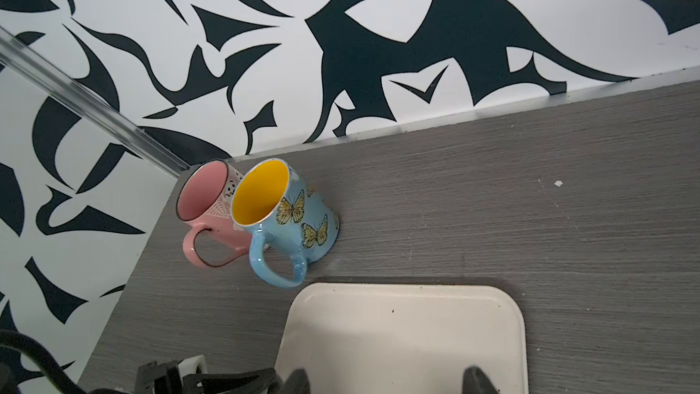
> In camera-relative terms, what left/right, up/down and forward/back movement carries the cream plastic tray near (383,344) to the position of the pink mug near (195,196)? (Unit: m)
0.253 meters left, 0.145 meters up and 0.095 meters forward.
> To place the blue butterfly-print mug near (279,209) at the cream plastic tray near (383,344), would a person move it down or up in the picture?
Down.
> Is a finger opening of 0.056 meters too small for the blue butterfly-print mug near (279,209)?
Yes.
